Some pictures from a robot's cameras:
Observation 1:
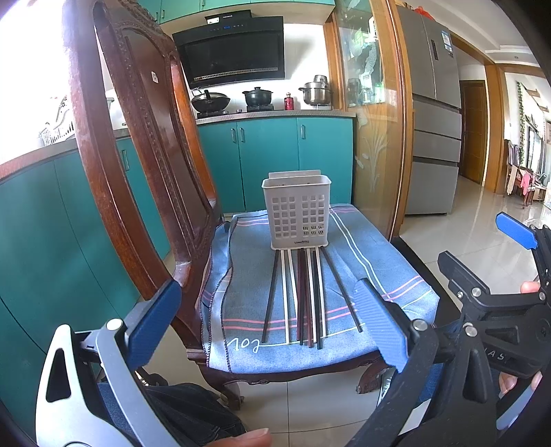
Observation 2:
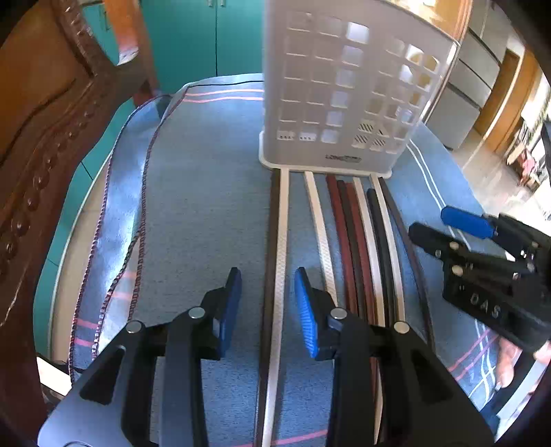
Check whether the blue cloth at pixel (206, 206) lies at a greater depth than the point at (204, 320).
Yes
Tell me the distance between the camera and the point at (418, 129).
224 millimeters
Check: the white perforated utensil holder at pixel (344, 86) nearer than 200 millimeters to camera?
Yes
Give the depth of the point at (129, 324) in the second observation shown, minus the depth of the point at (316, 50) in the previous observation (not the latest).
-1386 millimeters
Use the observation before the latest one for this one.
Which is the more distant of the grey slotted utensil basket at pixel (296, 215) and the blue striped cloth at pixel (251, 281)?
The grey slotted utensil basket
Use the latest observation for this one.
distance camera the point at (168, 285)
107 millimeters
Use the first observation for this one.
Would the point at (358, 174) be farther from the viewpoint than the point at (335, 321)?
Yes
